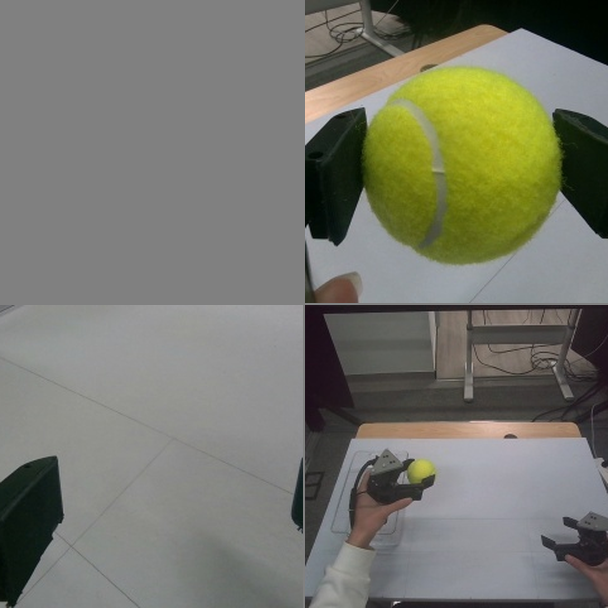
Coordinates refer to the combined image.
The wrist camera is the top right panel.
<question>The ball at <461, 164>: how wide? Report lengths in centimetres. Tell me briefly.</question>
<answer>Side to side, the width of the ball at <461, 164> is about 6.8 cm.</answer>
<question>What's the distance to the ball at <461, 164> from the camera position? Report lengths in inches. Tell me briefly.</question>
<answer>The ball at <461, 164> sits 3.1 in from the camera.</answer>
